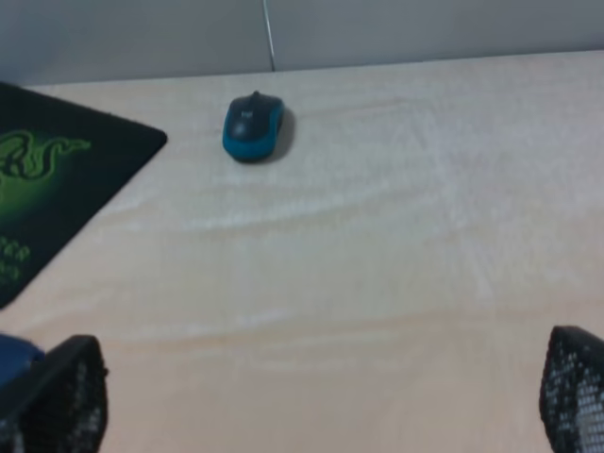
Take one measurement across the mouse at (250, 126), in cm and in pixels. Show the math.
Physical span ≈ 5.5 cm
Opposite edges: (224, 119), (278, 135)
Span in pixels = sqrt((278 - 224)^2 + (135 - 119)^2) = 56 px
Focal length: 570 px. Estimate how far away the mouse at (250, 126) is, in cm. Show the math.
Distance = focal length * physical span / span in pixels = 570 * 5.5 / 56 = 56.0 cm
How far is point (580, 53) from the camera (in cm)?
63.5
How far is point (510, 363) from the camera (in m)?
0.402
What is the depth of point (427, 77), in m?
0.634
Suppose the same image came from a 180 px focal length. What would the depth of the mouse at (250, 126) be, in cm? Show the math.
Distance = focal length * physical span / span in pixels = 180 * 5.5 / 56 = 17.7 cm
